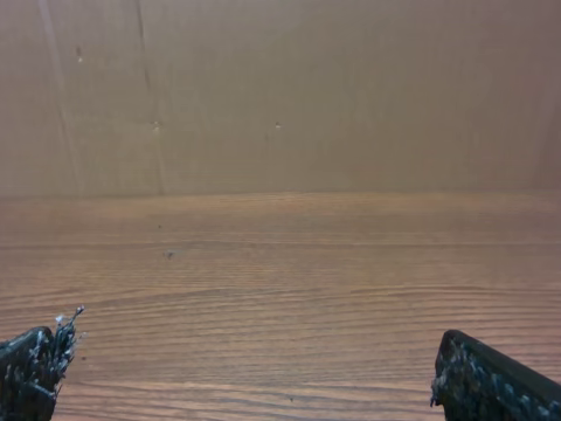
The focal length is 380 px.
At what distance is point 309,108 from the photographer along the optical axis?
1.901 ft

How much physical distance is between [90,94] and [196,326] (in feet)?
1.36

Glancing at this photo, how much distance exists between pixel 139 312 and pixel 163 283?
0.157 feet

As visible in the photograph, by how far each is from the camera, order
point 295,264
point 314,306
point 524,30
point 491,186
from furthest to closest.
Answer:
point 491,186 > point 524,30 > point 295,264 > point 314,306

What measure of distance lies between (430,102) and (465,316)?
0.34 m

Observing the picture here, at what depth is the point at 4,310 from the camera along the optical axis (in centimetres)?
36.9

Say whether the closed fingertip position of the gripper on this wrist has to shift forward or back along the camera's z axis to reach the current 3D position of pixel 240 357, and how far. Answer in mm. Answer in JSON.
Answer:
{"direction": "forward", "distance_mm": 226}

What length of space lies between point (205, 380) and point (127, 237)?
26.8 cm

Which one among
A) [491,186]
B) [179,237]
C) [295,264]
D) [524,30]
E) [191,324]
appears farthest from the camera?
[491,186]

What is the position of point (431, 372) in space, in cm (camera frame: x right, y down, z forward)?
(11.9, 12.8, 30.9)

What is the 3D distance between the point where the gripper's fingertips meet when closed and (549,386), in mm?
59

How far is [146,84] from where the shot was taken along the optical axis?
1.830 ft

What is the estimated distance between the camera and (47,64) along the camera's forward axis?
54.1 centimetres

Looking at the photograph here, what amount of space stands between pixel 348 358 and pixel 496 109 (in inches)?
18.28

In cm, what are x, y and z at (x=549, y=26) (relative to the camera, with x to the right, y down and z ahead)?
(36.6, -25.1, 53.9)

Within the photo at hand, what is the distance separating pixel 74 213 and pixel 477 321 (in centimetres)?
55.1

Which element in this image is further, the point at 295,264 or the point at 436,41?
the point at 436,41

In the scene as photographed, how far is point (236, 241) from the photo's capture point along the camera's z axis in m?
0.49

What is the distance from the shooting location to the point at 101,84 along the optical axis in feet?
1.82

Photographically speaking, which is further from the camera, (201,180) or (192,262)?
(201,180)

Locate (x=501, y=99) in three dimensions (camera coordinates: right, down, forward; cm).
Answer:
(32.6, -16.4, 58.1)

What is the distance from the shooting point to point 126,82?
0.56 m

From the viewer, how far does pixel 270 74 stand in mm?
557

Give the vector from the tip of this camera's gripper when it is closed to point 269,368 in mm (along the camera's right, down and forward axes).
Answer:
(-3, 95, 215)

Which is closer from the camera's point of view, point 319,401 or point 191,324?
point 319,401

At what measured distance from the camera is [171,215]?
0.56 metres

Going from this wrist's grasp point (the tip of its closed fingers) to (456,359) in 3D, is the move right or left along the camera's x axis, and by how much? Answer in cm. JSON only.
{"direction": "right", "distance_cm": 4.7}
